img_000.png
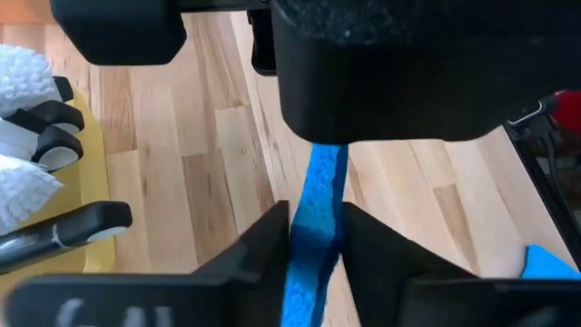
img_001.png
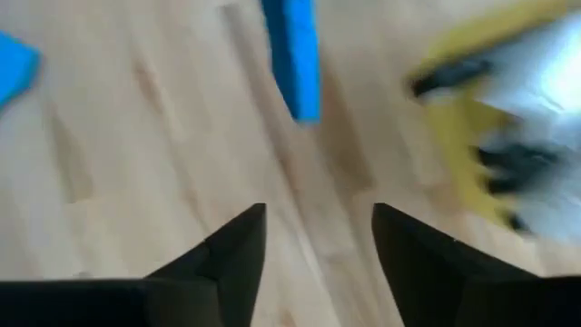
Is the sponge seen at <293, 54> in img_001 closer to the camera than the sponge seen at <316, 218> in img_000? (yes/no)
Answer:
no
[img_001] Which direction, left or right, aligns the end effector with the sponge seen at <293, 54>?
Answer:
left
